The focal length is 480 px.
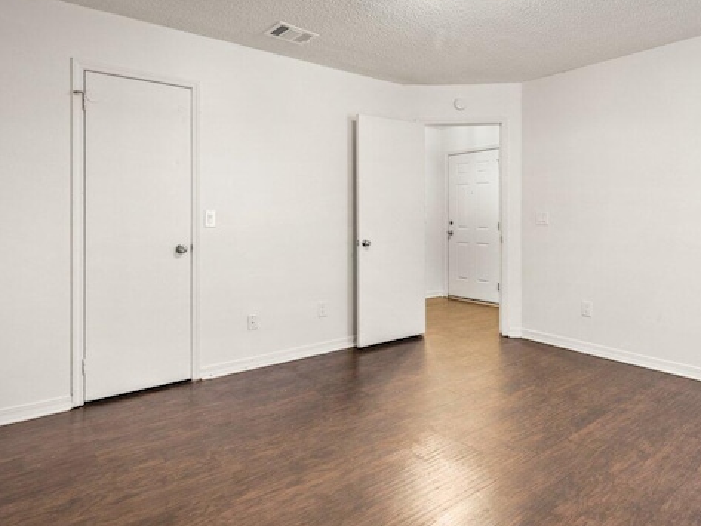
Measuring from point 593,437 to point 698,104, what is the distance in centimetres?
253

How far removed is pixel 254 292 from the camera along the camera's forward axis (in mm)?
3880

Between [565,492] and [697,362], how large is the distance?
2.14 metres

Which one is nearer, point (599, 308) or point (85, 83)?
point (85, 83)

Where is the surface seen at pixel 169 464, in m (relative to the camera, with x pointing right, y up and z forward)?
(-0.86, -0.96, 2.36)

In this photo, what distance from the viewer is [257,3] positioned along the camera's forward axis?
3039mm

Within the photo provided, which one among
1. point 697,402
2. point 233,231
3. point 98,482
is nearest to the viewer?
point 98,482

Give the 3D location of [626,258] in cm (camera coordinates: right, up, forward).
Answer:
(226, 4, 380)

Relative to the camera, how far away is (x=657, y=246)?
3.58 m

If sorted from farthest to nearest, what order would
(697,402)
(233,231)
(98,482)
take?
(233,231), (697,402), (98,482)

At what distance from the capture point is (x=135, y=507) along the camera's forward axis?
2.00 m

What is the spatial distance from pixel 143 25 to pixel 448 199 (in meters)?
4.77

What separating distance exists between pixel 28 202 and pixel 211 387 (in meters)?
1.58

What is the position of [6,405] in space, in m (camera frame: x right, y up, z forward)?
(-1.96, -0.82, 2.94)

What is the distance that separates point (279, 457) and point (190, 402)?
1047 millimetres

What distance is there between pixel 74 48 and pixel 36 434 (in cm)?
227

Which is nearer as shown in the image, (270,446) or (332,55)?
(270,446)

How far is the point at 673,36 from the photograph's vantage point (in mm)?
3306

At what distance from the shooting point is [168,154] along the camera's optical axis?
11.3 feet

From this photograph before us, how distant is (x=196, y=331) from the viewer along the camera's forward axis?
3.59m

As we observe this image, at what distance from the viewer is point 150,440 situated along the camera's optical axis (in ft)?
8.65

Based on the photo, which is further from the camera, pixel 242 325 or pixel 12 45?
pixel 242 325

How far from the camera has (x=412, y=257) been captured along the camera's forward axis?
469 cm
